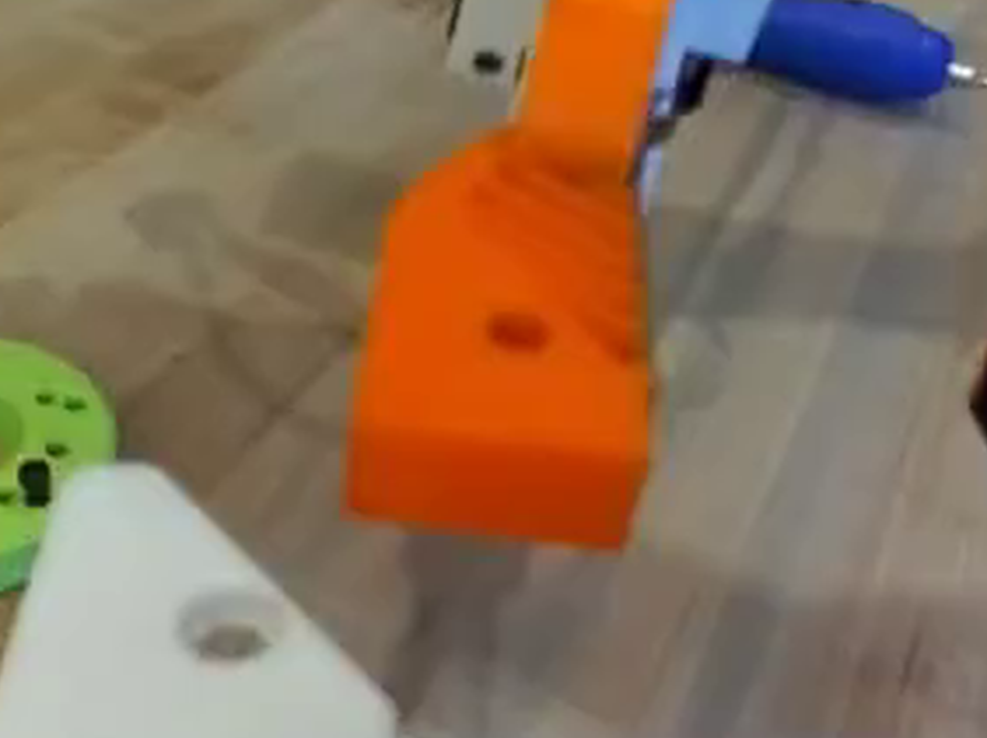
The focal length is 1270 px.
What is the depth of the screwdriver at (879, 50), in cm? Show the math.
Actual span ≈ 4.6 cm
Opposite edges: (866, 104), (890, 9)
Apparent span = √((890 - 866)² + (104 - 9)²) = 98 px
Distance = focal length · actual span / apparent span = 1270 · 4.6 / 98 = 59.6 cm
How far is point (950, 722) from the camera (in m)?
0.349
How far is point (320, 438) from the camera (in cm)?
40.1
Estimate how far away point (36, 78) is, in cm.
55.1
